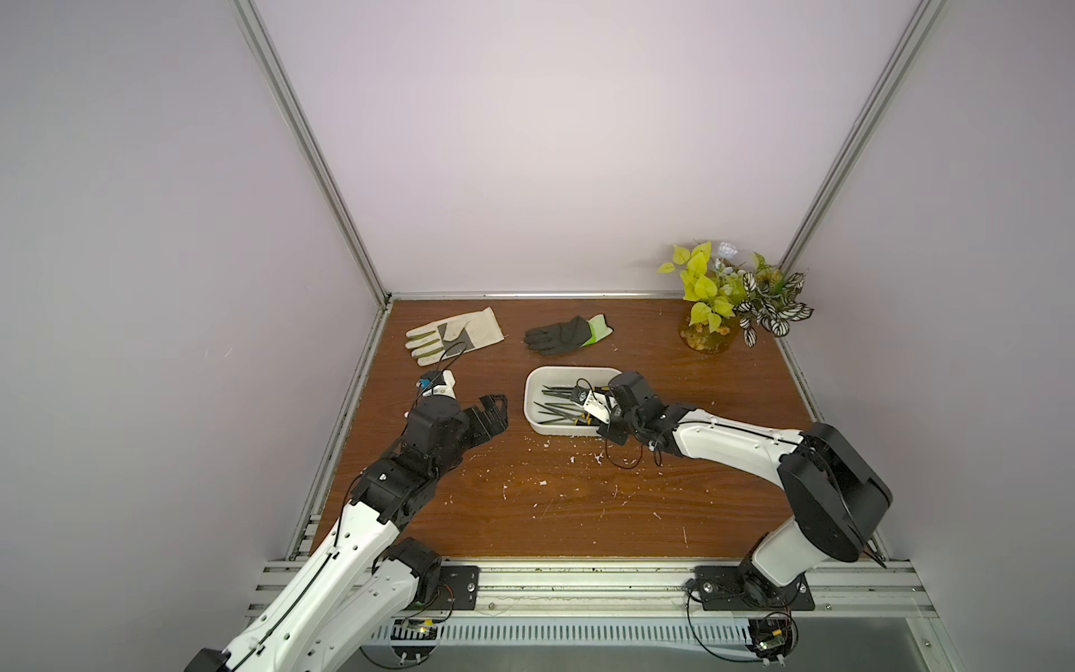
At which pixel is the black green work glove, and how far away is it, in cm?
(568, 336), 112.7 cm
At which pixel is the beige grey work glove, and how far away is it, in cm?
(448, 337), 113.7 cm
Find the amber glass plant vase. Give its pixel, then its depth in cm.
(697, 336), 109.7 cm
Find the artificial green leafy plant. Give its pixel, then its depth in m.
(712, 297), 0.946 m
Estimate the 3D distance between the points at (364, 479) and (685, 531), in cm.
62.4
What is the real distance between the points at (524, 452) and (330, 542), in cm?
50.2
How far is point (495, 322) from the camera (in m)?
1.177
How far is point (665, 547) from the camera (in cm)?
80.2
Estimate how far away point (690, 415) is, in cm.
64.2
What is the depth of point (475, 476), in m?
0.893
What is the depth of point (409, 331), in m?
1.160
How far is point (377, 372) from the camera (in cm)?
110.3
